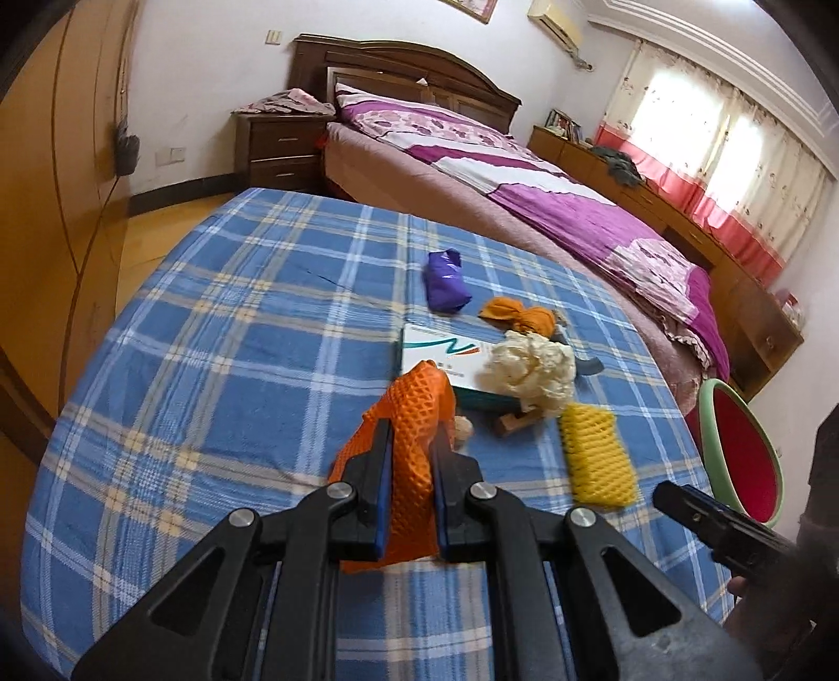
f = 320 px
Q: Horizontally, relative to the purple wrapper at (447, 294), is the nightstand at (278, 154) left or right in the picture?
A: Left
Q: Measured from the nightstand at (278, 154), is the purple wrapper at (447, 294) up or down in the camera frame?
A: Down
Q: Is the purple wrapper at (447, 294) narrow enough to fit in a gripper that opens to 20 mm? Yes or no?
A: No
